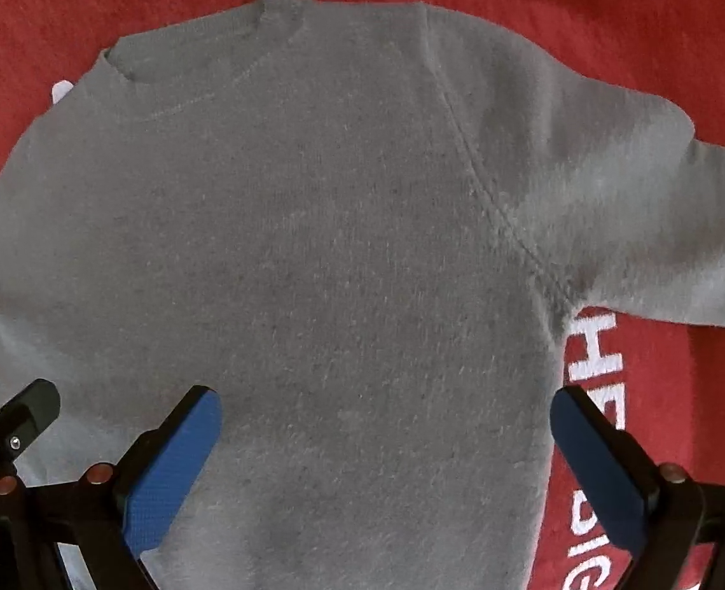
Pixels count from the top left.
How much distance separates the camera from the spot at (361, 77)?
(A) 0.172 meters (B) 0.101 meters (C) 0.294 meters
A
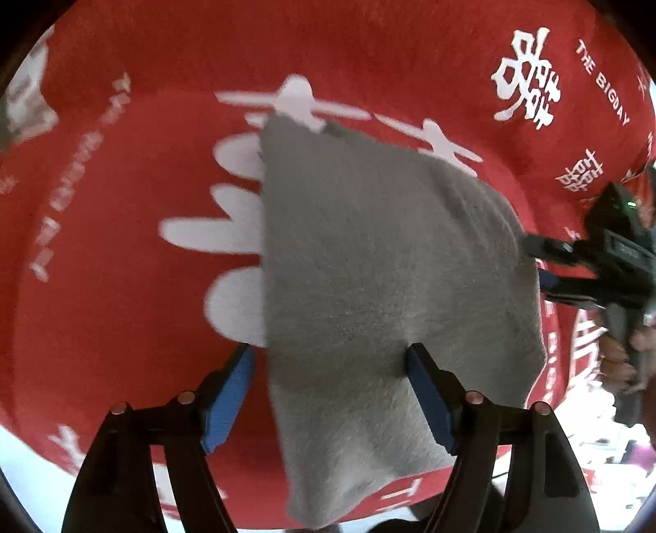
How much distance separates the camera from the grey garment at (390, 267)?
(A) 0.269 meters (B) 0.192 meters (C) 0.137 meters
C
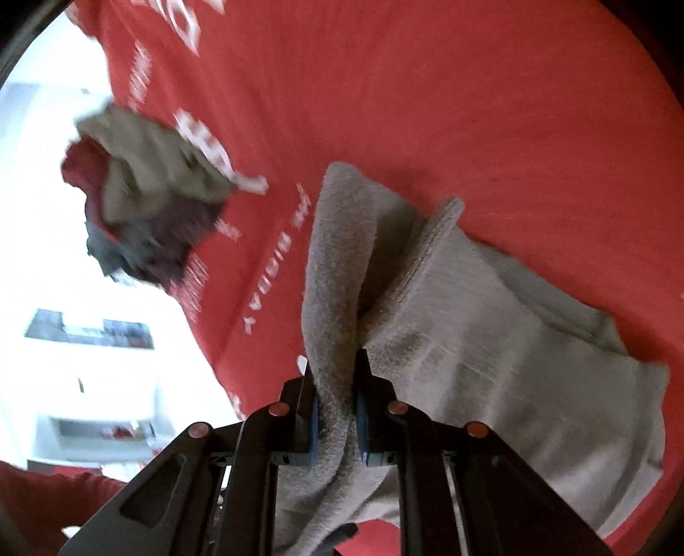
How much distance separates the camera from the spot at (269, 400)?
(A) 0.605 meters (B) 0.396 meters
B
